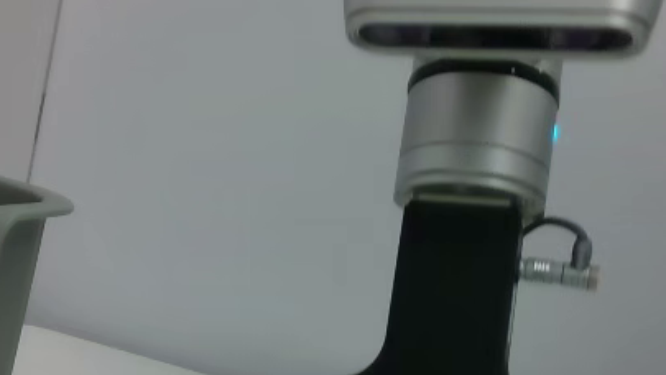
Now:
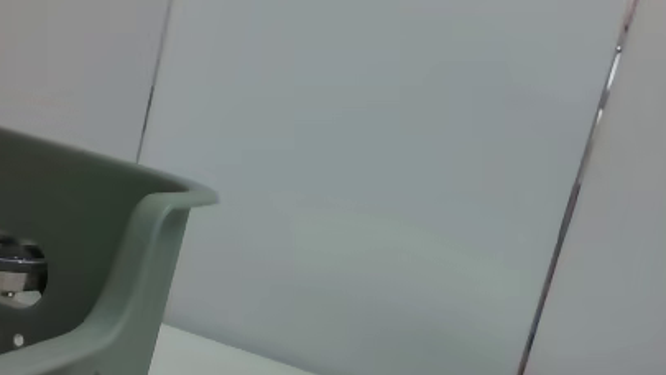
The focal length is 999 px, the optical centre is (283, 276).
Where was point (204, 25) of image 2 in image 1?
[94, 32]
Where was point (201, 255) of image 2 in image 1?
[99, 263]
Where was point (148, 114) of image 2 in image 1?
[40, 122]
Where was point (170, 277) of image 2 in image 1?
[27, 288]
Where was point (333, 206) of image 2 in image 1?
[229, 210]
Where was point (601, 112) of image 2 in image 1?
hidden
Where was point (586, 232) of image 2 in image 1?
hidden
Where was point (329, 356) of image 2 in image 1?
[230, 359]
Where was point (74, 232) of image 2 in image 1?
out of view
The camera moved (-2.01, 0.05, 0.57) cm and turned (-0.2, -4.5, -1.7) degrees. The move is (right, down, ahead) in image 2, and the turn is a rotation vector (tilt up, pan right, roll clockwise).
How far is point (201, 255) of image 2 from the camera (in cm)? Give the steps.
In image 1: (99, 263)
Lens distortion: small
Without the rotation = (99, 263) rotated by (0.2, 4.5, 1.7) degrees = (180, 255)
Parallax in x = 180 - 201 = -21 px
Pixels from centre = 180 - 283 = -103 px
Depth = (focal length × move right - pixels from centre × move ahead) / parallax = (999 × (-2.01) - (-103) × 0.57) / (-21) = (-2007.99 - (-58.71)) / (-21) = -1949.28 / (-21) = 92.8 cm
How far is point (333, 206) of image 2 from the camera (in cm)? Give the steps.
In image 1: (229, 210)
Lens distortion: small
Without the rotation = (229, 210) rotated by (0.2, 4.5, 1.7) degrees = (310, 206)
Parallax in x = 310 - 333 = -23 px
Pixels from centre = 310 - 283 = 27 px
Depth = (focal length × move right - pixels from centre × move ahead) / parallax = (999 × (-2.01) - 27 × 0.57) / (-23) = (-2007.99 - 15.39) / (-23) = -2023.38 / (-23) = 88.0 cm
